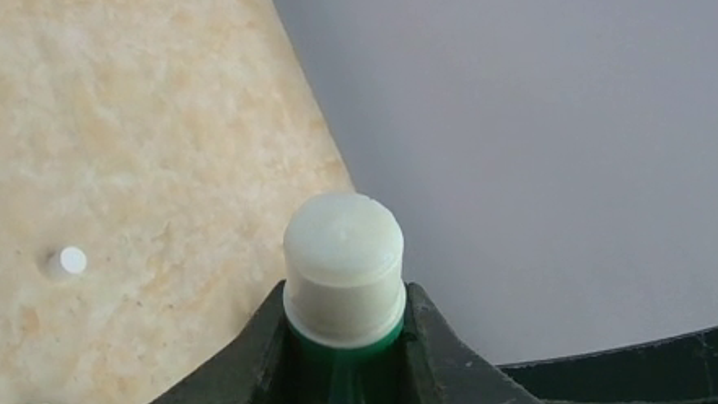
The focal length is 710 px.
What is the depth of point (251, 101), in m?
0.73
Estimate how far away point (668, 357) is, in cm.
16.6
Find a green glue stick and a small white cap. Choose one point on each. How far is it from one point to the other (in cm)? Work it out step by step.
Green glue stick: pixel (345, 289), depth ≈ 10.1 cm
Small white cap: pixel (345, 245), depth ≈ 10.3 cm
Difference across the image ≈ 0.6 cm
Depth difference = 10.3 - 10.1 = 0.2 cm
Straight-line distance = √(difference across the image² + depth difference²) = √(0.6² + 0.2²) = 0.6 cm
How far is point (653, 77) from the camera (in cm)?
69.0
